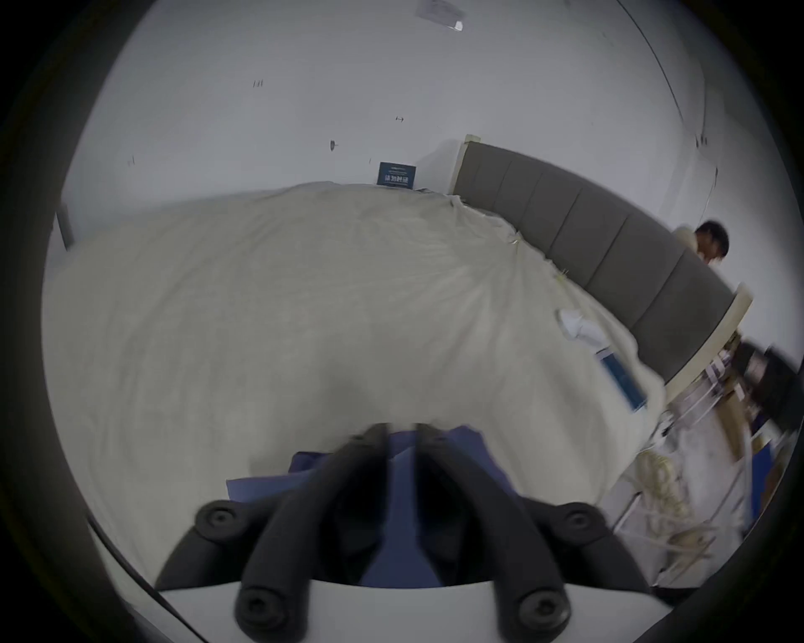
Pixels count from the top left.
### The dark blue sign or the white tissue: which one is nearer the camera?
white tissue

